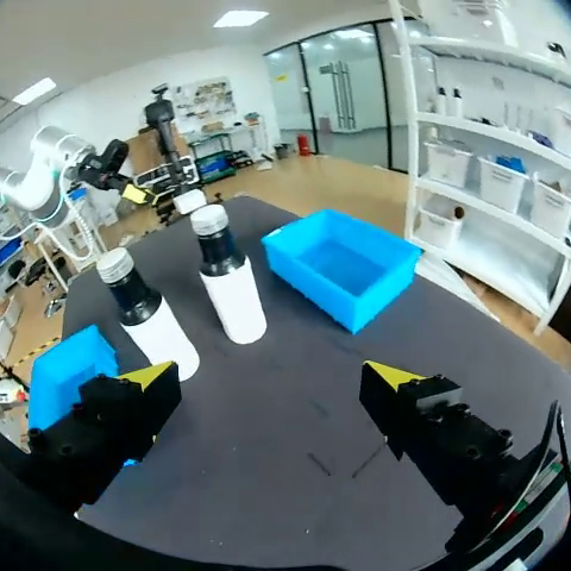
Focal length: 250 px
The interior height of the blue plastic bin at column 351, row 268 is 67 millimetres.
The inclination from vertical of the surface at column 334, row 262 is 88°.
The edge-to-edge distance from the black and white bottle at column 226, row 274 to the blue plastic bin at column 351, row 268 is 74 millimetres.
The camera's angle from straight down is 49°.
